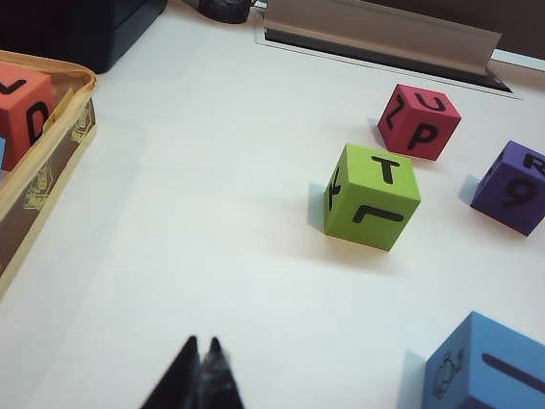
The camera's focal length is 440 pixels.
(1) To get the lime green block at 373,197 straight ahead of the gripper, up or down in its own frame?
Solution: down
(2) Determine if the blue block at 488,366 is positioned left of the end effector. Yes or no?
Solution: no
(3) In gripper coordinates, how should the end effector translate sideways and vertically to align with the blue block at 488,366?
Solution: 119 mm right, then 91 mm down
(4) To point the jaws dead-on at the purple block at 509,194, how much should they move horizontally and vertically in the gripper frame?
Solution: 227 mm right, then 109 mm down
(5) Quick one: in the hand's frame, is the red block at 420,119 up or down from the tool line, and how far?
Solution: 71 mm down
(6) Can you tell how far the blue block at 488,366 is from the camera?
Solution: 199 mm
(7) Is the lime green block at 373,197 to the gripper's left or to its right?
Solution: right
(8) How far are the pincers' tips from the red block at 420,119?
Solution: 373 mm
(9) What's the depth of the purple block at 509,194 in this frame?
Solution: 365 mm
